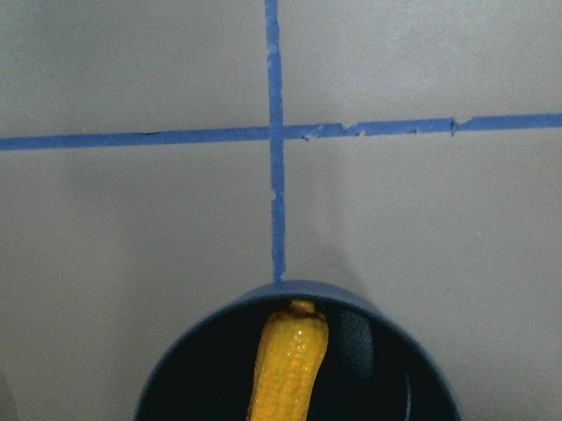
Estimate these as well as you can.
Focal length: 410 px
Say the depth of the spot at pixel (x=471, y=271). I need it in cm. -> about 28.4 cm
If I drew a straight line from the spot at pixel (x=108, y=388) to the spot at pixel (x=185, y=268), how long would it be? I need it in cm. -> about 10.8 cm
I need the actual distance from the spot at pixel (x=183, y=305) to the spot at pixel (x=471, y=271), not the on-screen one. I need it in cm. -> about 20.7 cm
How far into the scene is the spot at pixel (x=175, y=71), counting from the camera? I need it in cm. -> about 30.2 cm
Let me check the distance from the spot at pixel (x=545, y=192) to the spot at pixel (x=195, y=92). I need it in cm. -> about 25.9 cm
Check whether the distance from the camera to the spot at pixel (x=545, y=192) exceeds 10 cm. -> yes
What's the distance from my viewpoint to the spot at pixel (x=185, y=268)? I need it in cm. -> about 29.9 cm
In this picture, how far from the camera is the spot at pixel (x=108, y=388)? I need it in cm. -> about 30.2 cm
